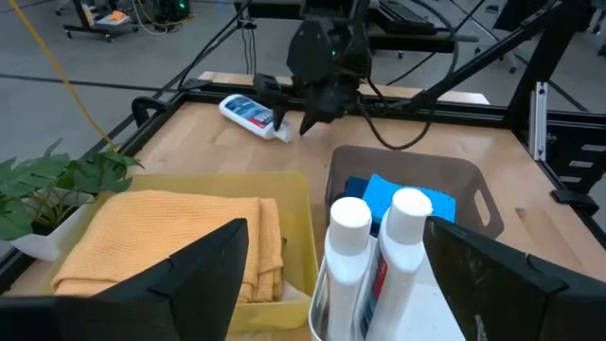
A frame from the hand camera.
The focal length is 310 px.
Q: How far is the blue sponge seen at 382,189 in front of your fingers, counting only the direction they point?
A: In the pointing direction, the distance still to close between the jaws and the blue sponge seen at 382,189 is 24.6 centimetres.
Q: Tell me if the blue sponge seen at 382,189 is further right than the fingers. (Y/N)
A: Y.
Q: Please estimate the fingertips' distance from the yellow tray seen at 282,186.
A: Distance from the claw tips to the yellow tray seen at 282,186 is estimated at 29.1 centimetres.
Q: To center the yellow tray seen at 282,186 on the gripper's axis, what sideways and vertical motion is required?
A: To center the yellow tray seen at 282,186 on the tool axis, the gripper moves 4.1 centimetres to the left and 9.6 centimetres down.
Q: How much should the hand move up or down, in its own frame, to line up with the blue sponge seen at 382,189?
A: For the arm to point straight at the blue sponge seen at 382,189, its up/down shift in the end effector's frame is 9.0 centimetres down.
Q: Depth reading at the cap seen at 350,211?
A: The camera sees the cap seen at 350,211 at a depth of 19.1 centimetres.
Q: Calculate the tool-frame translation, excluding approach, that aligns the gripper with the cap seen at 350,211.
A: The in-plane displacement from the gripper axis to the cap seen at 350,211 amounts to 1.8 centimetres to the right and 3.2 centimetres down.
